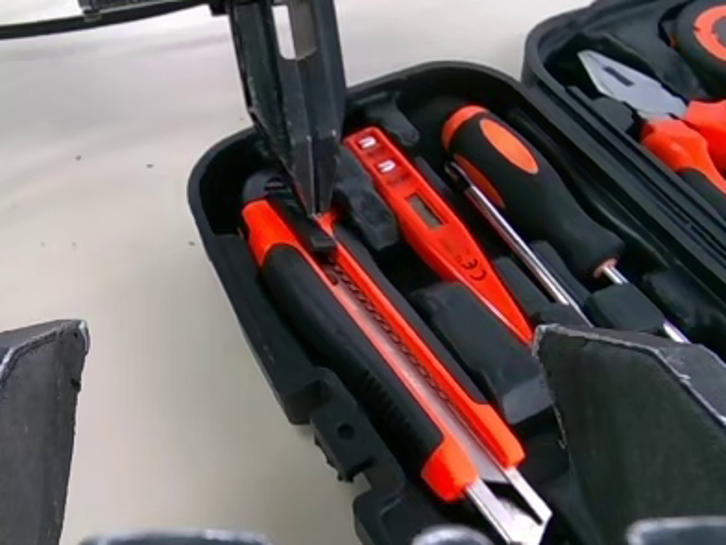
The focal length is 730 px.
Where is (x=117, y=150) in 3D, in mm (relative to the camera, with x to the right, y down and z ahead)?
(-102, -51, 299)

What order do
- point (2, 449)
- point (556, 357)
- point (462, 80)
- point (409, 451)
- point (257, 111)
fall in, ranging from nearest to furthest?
point (2, 449)
point (556, 357)
point (409, 451)
point (257, 111)
point (462, 80)

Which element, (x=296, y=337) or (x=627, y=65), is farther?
(x=627, y=65)

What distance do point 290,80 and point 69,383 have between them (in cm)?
16.1

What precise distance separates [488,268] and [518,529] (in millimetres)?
87

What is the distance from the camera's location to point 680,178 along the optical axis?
10.82 inches

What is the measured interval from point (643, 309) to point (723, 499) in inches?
7.14

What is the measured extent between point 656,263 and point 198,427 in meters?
0.16

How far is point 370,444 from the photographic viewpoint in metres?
0.20

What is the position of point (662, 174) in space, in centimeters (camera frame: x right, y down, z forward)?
(10.2, -3.3, 26.9)

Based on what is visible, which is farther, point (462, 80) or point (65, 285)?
point (462, 80)

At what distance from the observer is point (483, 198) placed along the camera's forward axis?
10.50 inches

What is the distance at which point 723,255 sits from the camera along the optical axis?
25.1 cm

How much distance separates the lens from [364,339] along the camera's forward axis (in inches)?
8.66

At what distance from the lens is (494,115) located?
0.956ft

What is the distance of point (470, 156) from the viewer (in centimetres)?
28.3

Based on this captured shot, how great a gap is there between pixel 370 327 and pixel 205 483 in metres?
0.07

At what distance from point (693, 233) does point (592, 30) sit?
0.12 metres

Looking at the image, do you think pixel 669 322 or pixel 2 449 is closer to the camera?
pixel 2 449

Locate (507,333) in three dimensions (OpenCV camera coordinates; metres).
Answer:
(0.044, 0.019, 0.232)

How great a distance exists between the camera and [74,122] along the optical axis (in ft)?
1.01

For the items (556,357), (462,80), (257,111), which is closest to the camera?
(556,357)

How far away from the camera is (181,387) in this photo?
23.6 cm
